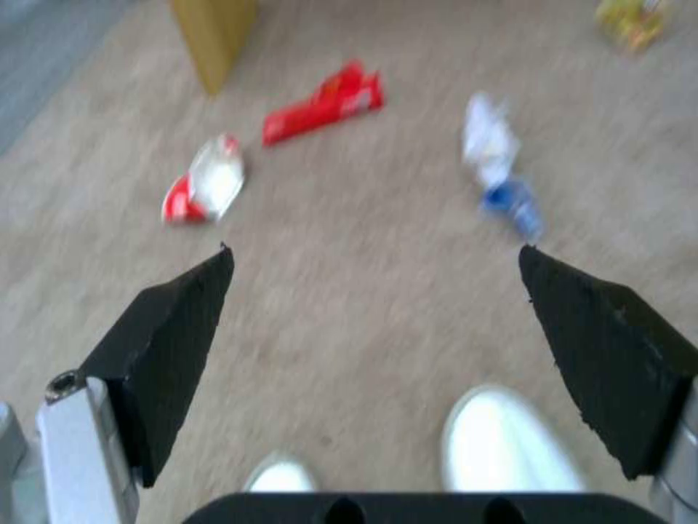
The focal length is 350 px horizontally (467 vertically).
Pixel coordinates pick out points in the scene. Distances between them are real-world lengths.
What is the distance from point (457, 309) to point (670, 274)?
0.811 ft

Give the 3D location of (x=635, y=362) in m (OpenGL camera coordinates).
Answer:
(0.063, -0.017, -0.077)

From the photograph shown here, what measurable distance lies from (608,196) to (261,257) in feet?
1.698

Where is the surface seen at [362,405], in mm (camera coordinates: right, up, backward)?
(14, -125, -410)

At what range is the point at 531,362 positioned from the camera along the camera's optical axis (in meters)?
0.391

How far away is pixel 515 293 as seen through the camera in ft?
1.449

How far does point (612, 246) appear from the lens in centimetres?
44.5

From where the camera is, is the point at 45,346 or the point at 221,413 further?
the point at 45,346

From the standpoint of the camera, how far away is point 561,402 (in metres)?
0.363

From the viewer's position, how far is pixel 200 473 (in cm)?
40.9

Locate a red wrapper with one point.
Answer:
[323,105]

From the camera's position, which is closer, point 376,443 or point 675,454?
point 675,454

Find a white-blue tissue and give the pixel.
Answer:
(501, 161)

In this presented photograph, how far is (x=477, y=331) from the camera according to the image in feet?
1.398

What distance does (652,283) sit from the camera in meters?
0.409

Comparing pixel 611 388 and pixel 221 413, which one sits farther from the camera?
pixel 221 413

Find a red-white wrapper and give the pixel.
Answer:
(203, 178)

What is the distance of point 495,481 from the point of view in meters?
0.312

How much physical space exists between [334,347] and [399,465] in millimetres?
139

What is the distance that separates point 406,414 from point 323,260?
221 millimetres
